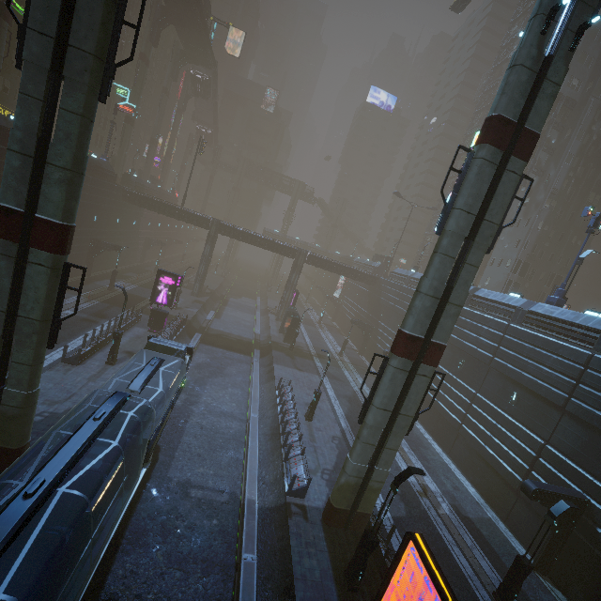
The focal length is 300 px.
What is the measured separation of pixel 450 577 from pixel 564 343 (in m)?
14.8

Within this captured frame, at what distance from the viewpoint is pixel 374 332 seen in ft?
145

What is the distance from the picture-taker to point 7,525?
594 centimetres

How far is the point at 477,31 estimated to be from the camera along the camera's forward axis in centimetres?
7150

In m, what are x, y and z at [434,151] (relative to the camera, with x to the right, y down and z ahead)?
(32.98, -36.68, 74.06)

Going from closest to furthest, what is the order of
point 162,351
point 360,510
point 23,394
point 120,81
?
1. point 23,394
2. point 360,510
3. point 162,351
4. point 120,81

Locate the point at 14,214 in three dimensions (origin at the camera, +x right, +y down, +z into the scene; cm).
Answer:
(-950, -285, 998)

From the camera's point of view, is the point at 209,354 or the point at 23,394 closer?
the point at 23,394

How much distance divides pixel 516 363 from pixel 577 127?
3809 cm

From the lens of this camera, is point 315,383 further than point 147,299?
No

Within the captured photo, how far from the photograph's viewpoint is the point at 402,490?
61.9 ft

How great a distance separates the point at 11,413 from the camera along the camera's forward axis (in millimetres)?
11398

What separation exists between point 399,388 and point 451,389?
647 inches

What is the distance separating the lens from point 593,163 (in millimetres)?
41500

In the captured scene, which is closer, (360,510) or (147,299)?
(360,510)

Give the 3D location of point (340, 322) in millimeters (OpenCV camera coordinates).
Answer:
(7956, 4399, 59906)

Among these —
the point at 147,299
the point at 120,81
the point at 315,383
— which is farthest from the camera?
the point at 120,81

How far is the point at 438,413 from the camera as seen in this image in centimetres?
2745

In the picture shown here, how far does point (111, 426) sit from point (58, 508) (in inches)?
165

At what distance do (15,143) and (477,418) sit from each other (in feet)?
98.2

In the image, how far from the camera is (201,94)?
61344 millimetres

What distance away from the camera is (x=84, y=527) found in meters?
9.20

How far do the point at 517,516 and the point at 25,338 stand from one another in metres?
27.3
